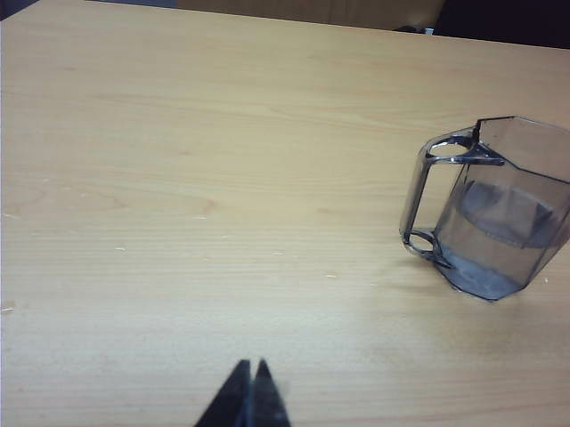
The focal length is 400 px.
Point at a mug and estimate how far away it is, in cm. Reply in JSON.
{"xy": [499, 218], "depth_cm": 24.3}
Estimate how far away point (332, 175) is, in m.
0.39
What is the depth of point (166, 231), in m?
0.30
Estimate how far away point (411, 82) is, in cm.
63.0
